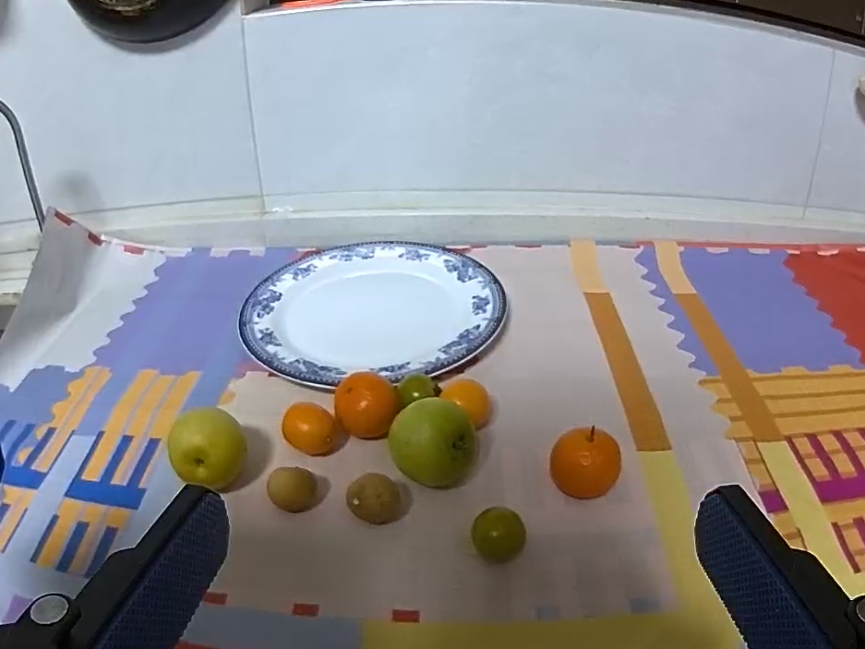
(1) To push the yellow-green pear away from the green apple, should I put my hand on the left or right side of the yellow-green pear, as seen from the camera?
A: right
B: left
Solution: A
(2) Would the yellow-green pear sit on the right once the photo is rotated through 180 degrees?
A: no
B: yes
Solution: B
